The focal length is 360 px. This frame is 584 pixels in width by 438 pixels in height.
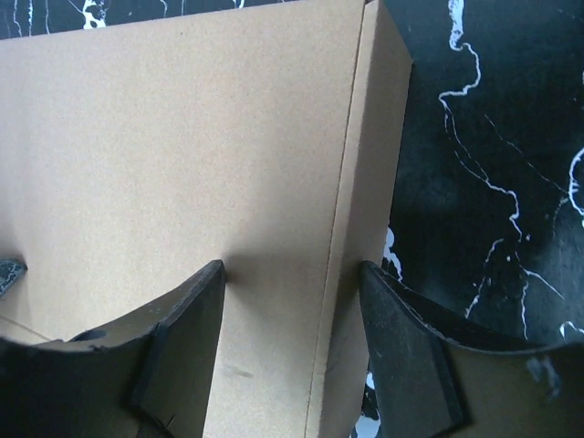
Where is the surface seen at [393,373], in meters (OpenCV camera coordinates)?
(0.027, 0.041, 0.096)

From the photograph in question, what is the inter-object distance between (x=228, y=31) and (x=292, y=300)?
0.11 m

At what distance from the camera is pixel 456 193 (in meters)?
0.16

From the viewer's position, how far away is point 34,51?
0.20m

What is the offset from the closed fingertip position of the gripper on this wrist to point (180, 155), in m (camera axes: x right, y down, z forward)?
(-0.048, -0.048, 0.005)

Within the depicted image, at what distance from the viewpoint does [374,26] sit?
11.3 centimetres

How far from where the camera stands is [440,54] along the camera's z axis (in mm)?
160

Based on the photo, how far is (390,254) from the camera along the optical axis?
176 millimetres

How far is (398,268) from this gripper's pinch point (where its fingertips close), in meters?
0.06

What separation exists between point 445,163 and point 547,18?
0.219ft

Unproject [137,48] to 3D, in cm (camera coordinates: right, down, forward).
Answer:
(-7.3, -8.0, 16.3)

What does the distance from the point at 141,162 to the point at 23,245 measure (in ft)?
0.40

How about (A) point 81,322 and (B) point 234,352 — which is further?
(A) point 81,322

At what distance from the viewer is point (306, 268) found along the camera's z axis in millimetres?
129

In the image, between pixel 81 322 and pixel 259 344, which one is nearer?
pixel 259 344

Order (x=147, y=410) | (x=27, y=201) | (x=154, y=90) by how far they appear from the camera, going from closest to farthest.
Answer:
(x=147, y=410) → (x=154, y=90) → (x=27, y=201)

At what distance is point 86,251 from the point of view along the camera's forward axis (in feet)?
0.62

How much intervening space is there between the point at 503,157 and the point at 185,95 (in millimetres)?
137

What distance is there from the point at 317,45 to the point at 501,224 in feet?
0.35

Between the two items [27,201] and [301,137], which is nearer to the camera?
[301,137]

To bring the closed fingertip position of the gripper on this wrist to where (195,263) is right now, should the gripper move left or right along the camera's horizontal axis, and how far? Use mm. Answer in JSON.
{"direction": "left", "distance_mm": 41}

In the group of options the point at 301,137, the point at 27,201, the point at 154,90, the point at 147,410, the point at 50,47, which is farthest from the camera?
the point at 27,201

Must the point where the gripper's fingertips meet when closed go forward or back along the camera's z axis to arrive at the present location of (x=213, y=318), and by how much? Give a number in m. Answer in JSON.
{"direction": "back", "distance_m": 0.027}

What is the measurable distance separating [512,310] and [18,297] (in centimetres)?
28.3

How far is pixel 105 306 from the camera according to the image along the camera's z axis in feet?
0.61

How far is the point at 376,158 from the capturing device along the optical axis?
138mm

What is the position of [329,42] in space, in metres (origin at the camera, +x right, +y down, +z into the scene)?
(0.012, -0.061, 0.120)
